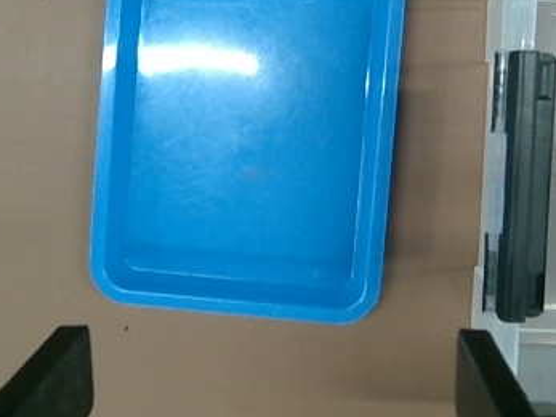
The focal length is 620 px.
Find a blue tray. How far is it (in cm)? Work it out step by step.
Position in the image: (252, 66)
Endpoints: (99, 117), (392, 140)
Apparent span = sqrt((392 - 99)^2 + (140 - 117)^2) = 294 px
Actual span: about 26.4 cm
Distance from the camera = focal length * actual span / apparent span = 620 * 26.4 / 294 = 55.7 cm
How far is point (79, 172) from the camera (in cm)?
58.6
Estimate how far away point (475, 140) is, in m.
0.578
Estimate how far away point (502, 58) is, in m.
0.413
